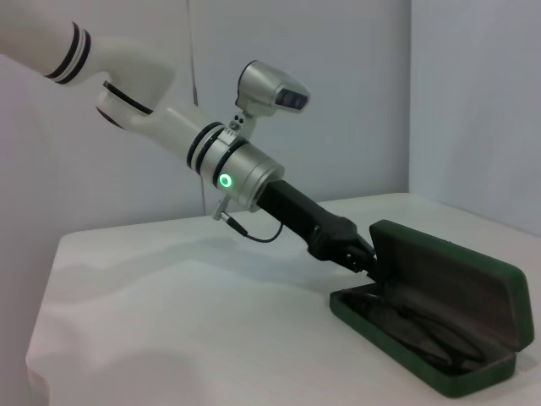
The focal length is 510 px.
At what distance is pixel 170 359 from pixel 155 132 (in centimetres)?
21.4

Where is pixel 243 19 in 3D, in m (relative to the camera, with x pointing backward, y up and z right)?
(-0.776, 0.279, -0.050)

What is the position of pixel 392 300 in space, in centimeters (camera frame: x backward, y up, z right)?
(-46.4, -8.7, 10.5)

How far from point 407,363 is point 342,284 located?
0.161 meters

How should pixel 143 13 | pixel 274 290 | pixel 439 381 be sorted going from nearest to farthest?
1. pixel 439 381
2. pixel 274 290
3. pixel 143 13

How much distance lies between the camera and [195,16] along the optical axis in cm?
74.9

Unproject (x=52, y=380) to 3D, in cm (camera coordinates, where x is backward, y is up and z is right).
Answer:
(-37.9, -12.9, -16.4)

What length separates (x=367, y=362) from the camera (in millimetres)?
399

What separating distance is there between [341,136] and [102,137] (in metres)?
0.398

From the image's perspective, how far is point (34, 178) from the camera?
71.1cm

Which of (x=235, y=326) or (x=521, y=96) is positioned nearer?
(x=235, y=326)

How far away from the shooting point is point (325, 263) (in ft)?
1.968

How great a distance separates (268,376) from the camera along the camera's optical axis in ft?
1.248

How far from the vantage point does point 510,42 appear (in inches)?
26.95

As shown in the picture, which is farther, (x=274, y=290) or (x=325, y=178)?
(x=325, y=178)

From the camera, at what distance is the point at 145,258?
618 mm

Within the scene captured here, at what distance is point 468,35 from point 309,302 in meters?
0.492

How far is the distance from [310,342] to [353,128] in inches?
21.42

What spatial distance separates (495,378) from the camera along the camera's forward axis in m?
0.370

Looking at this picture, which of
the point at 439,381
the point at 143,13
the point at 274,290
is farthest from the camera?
the point at 143,13

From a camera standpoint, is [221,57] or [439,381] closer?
[439,381]

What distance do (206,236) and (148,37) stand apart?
292mm

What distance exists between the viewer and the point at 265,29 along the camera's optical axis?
794 mm
